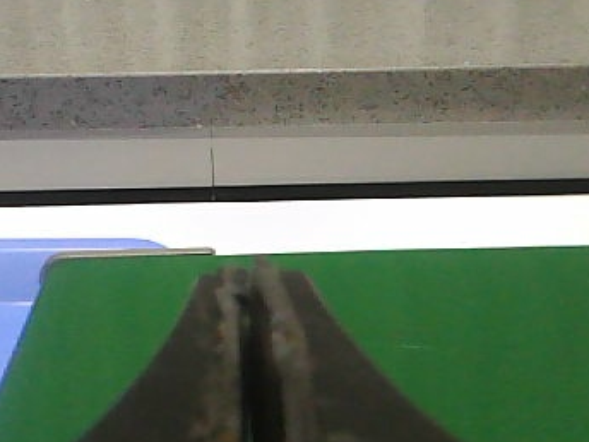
| camera distance difference the surface at (535, 160) vs the surface at (255, 389) (cm) | 47.9 |
| greater camera distance (the surface at (189, 117), the surface at (557, 382)) | surface at (189, 117) |
| the surface at (423, 67) camera distance (cm) | 53.7 |
| depth at the surface at (14, 412) (cm) | 29.7 |
| camera range to the surface at (533, 209) (cm) | 55.1 |
